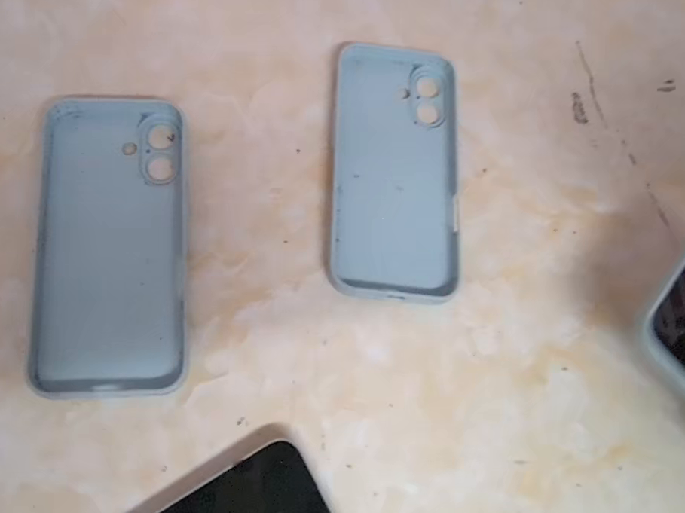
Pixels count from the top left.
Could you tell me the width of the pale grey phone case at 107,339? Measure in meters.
About 0.074 meters.

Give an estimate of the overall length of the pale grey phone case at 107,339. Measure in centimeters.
About 15.1 centimeters.

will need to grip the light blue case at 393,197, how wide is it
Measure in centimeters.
About 7.5 centimeters.

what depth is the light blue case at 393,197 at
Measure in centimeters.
About 29.6 centimeters.

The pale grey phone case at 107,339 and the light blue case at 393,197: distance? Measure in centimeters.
About 17.3 centimeters.

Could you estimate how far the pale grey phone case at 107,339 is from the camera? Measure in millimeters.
About 251 millimeters.

